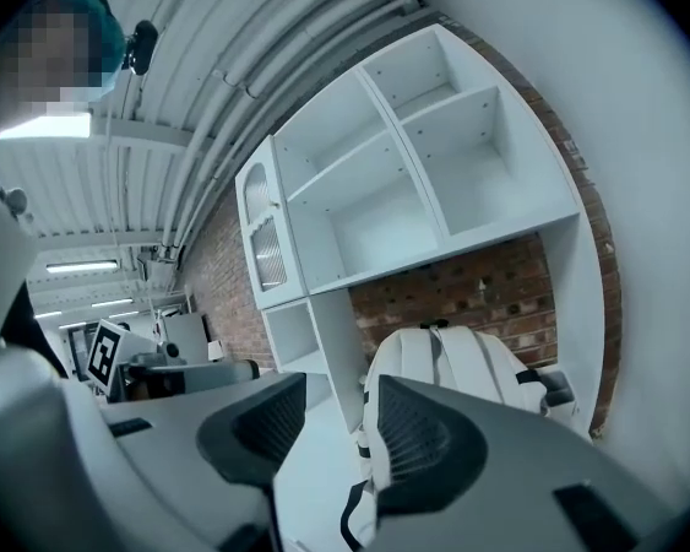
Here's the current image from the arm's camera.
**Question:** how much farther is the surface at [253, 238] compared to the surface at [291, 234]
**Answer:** 12.8 cm

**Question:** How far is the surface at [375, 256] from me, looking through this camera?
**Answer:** 69.1 cm

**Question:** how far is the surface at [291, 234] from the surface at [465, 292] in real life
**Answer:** 61.9 cm

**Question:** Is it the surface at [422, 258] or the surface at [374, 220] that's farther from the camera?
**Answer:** The surface at [374, 220]

